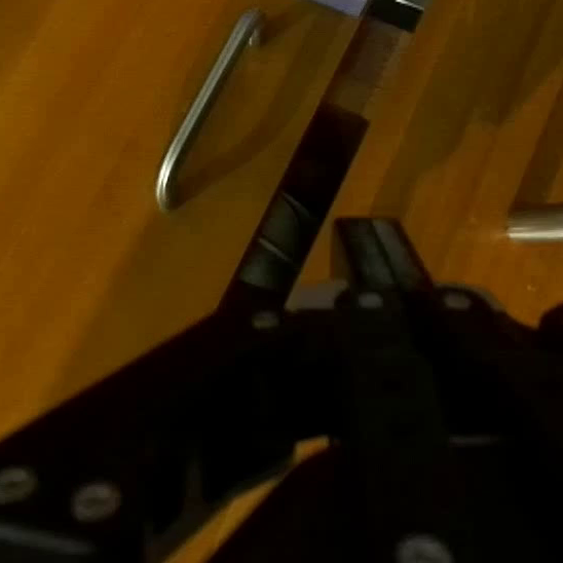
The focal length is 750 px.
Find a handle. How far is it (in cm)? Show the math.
Location: (247, 32)
Edges: (158, 204), (256, 9)
Size in pixels = sqrt((256 - 158)**2 + (204 - 9)**2) = 218 px
True size ~ 10.3 cm
Distance from the camera = focal length * true size / size in pixels = 750 * 10.3 / 218 = 35.4 cm
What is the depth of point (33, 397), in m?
0.317
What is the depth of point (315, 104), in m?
0.372
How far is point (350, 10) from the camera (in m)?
0.394
